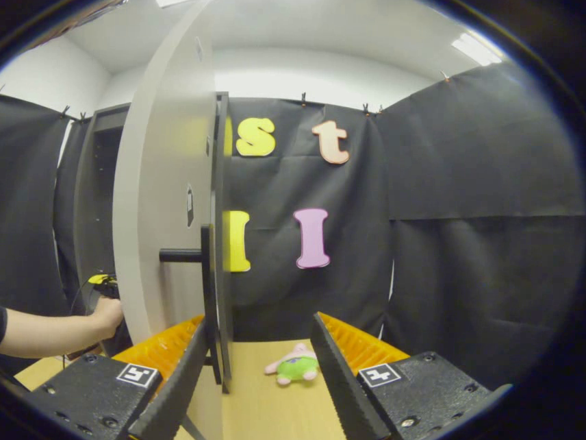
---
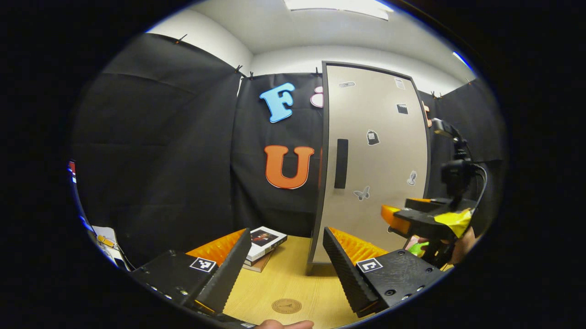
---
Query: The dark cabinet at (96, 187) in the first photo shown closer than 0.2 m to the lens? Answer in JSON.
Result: {"estimate": false}
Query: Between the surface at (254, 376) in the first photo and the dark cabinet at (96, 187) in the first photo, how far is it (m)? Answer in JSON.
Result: {"estimate_m": 0.821}
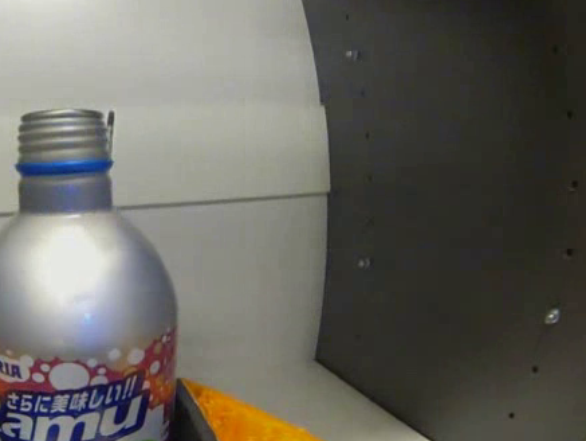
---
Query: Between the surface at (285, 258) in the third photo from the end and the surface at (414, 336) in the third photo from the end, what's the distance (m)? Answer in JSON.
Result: {"estimate_m": 0.776}
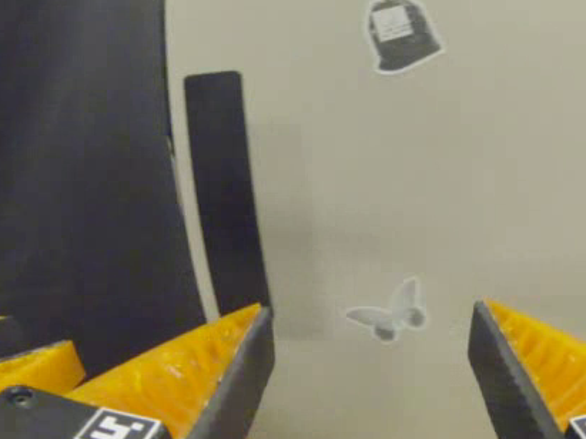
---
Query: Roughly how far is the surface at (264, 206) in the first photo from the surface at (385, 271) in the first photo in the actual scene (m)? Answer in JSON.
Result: {"estimate_m": 0.690}
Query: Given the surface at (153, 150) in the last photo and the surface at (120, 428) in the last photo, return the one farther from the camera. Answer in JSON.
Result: {"estimate": "surface at (153, 150) in the last photo"}
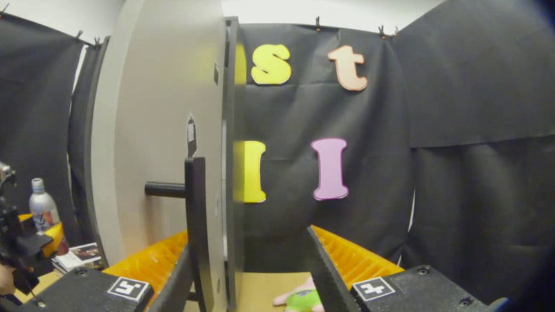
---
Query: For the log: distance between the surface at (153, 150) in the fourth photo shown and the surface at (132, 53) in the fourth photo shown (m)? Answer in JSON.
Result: {"estimate_m": 0.276}
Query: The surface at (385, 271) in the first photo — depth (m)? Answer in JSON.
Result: {"estimate_m": 1.004}
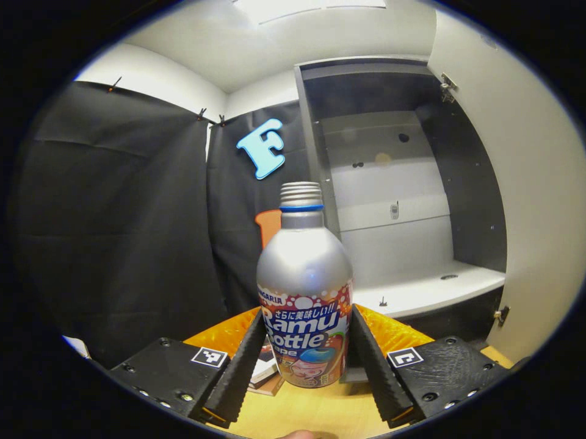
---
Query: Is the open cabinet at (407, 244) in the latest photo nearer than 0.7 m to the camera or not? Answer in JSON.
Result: {"estimate": true}
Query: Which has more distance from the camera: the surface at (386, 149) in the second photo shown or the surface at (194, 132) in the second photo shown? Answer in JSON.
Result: {"estimate": "surface at (194, 132) in the second photo shown"}
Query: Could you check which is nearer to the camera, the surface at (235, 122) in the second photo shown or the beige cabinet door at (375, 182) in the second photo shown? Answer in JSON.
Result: {"estimate": "beige cabinet door at (375, 182) in the second photo shown"}
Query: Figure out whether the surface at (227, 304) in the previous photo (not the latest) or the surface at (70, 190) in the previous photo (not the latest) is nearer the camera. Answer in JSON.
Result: {"estimate": "surface at (227, 304) in the previous photo (not the latest)"}
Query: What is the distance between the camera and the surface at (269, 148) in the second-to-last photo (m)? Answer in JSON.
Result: {"estimate_m": 0.923}
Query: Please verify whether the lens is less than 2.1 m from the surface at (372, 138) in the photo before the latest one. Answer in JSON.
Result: {"estimate": true}
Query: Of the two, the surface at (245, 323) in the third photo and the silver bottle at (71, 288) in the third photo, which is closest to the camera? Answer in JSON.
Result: {"estimate": "silver bottle at (71, 288) in the third photo"}
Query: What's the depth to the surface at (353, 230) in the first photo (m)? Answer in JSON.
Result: {"estimate_m": 0.988}
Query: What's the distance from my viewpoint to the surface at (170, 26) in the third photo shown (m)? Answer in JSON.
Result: {"estimate_m": 0.280}
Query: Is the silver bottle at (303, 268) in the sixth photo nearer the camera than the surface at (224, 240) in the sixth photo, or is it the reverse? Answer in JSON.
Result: {"estimate": "silver bottle at (303, 268) in the sixth photo"}
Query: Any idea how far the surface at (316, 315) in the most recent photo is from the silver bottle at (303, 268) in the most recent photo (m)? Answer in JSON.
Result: {"estimate_m": 0.031}
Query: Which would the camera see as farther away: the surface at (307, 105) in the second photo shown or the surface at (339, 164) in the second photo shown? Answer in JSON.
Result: {"estimate": "surface at (307, 105) in the second photo shown"}
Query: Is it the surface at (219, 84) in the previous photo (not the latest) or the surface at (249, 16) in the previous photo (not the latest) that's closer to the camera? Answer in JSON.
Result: {"estimate": "surface at (219, 84) in the previous photo (not the latest)"}
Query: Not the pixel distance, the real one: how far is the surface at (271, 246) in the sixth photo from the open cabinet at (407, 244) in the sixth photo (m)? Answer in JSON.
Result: {"estimate_m": 0.514}
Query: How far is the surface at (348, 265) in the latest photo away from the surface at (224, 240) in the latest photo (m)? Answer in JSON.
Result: {"estimate_m": 0.828}
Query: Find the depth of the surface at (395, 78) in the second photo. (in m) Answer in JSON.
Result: {"estimate_m": 0.337}
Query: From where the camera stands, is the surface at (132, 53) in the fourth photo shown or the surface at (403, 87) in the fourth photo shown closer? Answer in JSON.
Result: {"estimate": "surface at (403, 87) in the fourth photo shown"}
